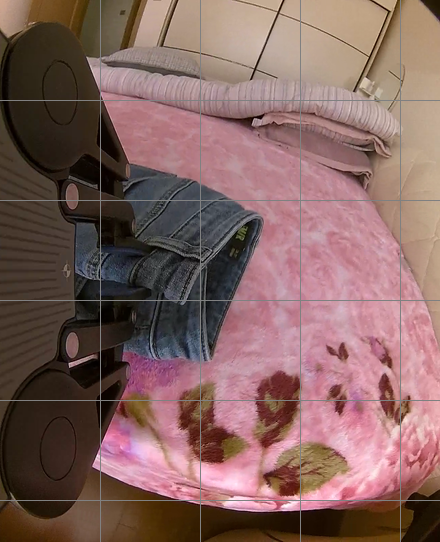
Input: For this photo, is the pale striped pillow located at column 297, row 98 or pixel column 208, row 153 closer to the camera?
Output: pixel column 208, row 153
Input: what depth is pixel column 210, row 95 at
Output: 66.2 centimetres
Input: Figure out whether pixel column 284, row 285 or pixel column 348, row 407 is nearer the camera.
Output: pixel column 348, row 407
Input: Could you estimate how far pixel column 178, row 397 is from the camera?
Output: 16.1 centimetres
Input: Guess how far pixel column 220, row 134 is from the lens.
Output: 62.8 centimetres
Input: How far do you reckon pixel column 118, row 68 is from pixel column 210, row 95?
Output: 40.1 centimetres
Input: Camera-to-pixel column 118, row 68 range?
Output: 68.3 centimetres
